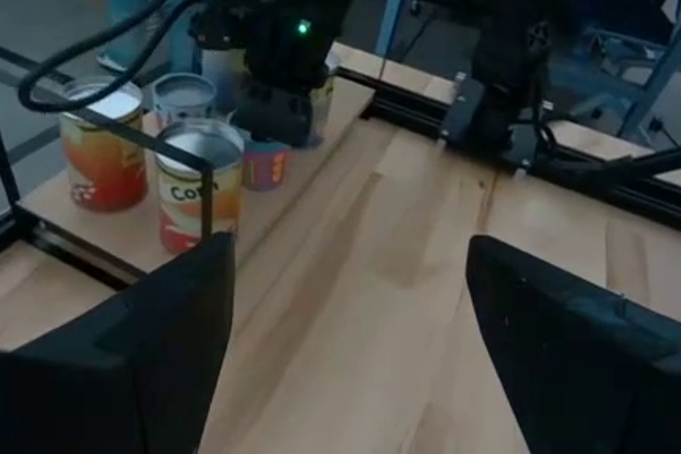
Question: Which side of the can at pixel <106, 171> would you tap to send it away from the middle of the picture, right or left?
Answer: right

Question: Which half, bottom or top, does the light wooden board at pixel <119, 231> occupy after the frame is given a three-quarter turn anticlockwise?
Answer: top

